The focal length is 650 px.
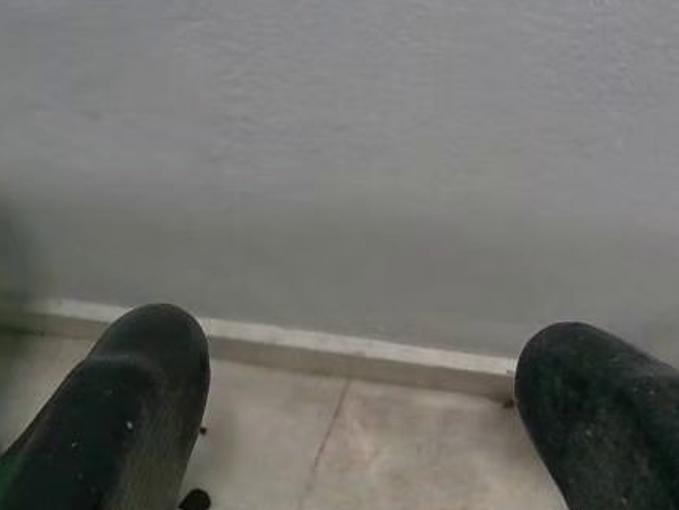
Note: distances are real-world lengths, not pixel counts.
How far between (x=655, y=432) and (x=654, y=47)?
26.3 cm

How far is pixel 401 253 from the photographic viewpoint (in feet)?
1.561

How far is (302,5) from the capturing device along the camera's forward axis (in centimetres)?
29.4

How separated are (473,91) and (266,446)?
1.676 ft

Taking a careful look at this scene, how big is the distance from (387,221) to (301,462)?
374 mm

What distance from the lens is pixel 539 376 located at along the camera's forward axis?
0.318ft

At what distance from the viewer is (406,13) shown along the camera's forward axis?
289 mm

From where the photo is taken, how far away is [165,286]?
2.017 ft

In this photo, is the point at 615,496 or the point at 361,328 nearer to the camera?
the point at 615,496

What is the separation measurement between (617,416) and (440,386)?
0.658 meters

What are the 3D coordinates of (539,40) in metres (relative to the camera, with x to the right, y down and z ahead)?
(0.087, -0.093, 0.292)

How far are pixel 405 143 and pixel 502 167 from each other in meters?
0.057

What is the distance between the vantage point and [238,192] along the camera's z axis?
0.437 meters

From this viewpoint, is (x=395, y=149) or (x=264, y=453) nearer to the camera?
(x=395, y=149)

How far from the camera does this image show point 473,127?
13.62 inches

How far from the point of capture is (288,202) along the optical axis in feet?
1.438

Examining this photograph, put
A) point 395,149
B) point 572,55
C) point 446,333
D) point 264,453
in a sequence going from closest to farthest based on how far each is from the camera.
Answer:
point 572,55 < point 395,149 < point 446,333 < point 264,453

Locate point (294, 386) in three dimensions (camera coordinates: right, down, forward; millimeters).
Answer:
(-51, 152, 742)

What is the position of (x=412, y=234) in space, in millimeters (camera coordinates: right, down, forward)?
(50, -14, 450)

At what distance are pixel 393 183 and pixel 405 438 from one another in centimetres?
39.9

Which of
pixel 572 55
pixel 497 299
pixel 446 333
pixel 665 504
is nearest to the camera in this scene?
pixel 665 504

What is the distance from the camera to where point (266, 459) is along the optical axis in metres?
0.709

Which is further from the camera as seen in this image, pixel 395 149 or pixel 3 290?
pixel 3 290
